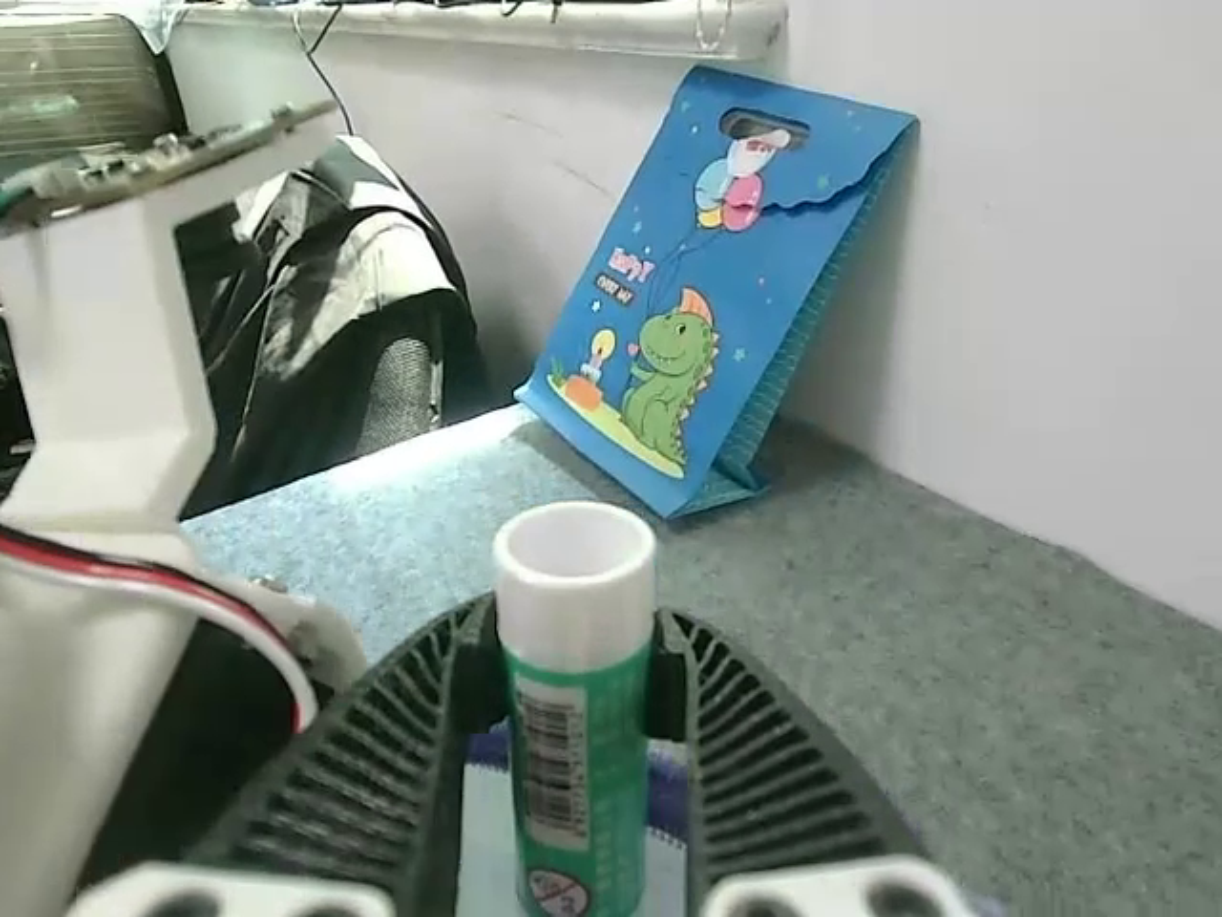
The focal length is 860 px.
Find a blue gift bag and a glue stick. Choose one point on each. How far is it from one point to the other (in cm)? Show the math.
Blue gift bag: at (736, 287), depth ≈ 50.0 cm
Glue stick: at (569, 719), depth ≈ 11.5 cm
Difference across the image ≈ 15.1 cm
Depth difference = 50.0 − 11.5 = 38.5 cm
Straight-line distance = √(difference across the image² + depth difference²) = √(15.1² + 38.5²) = 41.4 cm
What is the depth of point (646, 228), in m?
0.56
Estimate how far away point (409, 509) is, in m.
0.54
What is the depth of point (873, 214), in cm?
49.4
